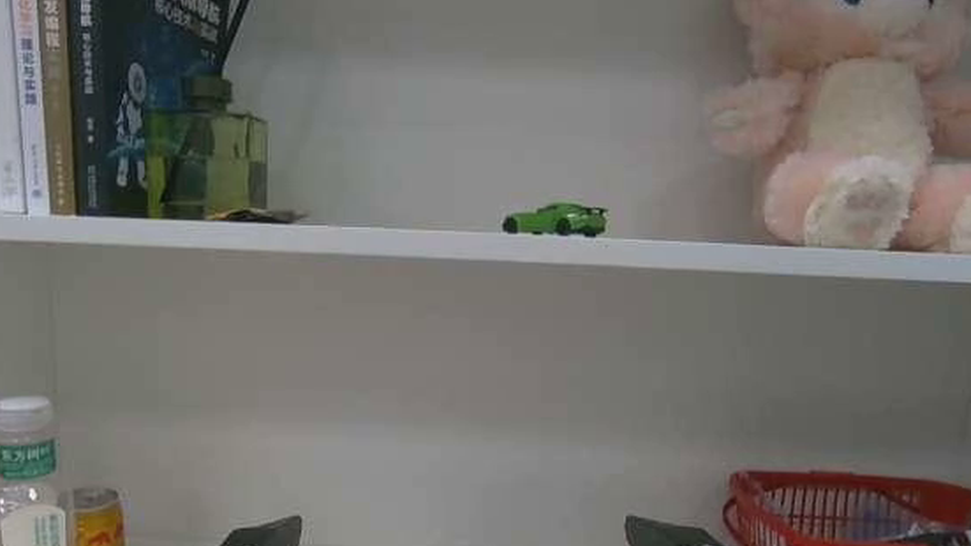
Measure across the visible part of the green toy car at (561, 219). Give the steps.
Physical size ~ 7.7 cm
Opposite edges: (506, 217), (607, 221)
Size in the image = sqrt((607 - 506)**2 + (221 - 217)**2) = 101 px
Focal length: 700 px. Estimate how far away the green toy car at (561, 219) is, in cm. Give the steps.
Distance from the camera = focal length * physical size / size in the image = 700 * 7.7 / 101 = 53.4 cm
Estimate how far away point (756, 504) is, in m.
0.63
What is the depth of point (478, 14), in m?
0.66
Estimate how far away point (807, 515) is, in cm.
72.5
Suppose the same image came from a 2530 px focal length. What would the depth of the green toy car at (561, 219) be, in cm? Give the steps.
Distance from the camera = focal length * physical size / size in the image = 2530 * 7.7 / 101 = 192.9 cm
